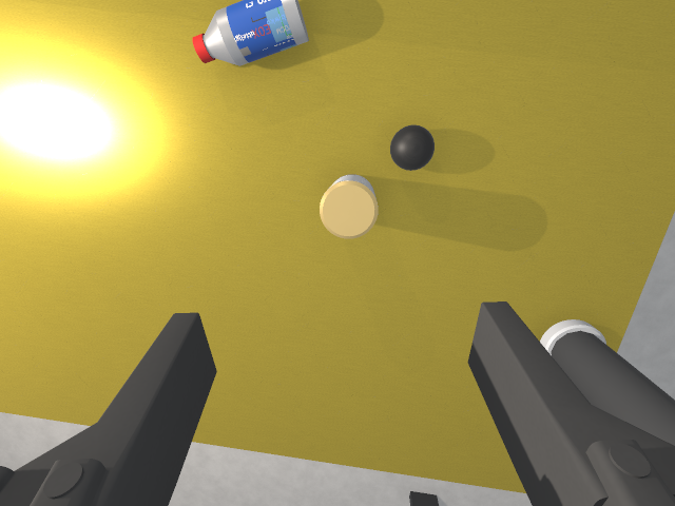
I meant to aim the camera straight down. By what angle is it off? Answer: 17 degrees.
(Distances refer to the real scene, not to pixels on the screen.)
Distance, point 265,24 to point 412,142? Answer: 22 cm.
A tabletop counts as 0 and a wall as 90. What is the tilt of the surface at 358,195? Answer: 0 degrees.
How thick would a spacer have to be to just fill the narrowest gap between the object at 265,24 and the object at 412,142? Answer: 16 cm.
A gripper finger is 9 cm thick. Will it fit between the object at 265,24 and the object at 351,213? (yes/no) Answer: Yes.
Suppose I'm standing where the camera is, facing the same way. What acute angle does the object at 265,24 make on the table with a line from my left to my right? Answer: 16 degrees.
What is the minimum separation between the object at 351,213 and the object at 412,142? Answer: 4 cm.
